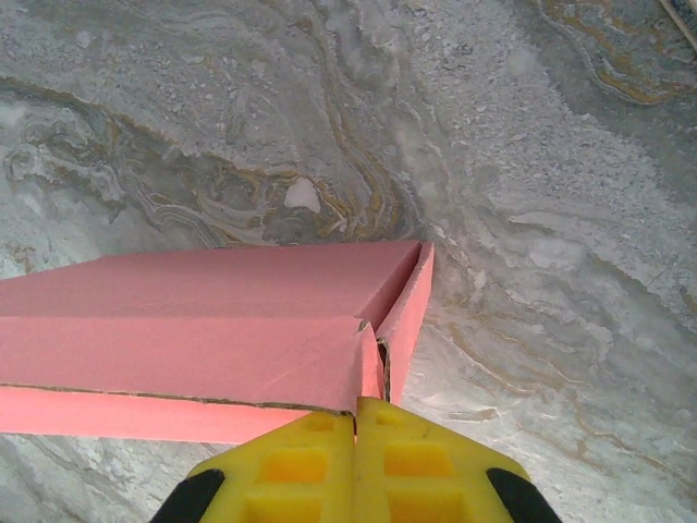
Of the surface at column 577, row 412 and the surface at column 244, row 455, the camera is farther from the surface at column 577, row 412.
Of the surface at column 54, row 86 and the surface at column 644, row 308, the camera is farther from the surface at column 54, row 86.
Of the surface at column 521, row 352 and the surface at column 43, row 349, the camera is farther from the surface at column 521, row 352.
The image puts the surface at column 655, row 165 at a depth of 0.19 m.
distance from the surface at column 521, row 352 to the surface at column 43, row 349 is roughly 0.20 m
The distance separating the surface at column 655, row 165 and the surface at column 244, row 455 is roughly 0.21 m.
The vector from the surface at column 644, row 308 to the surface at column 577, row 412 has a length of 0.06 m.
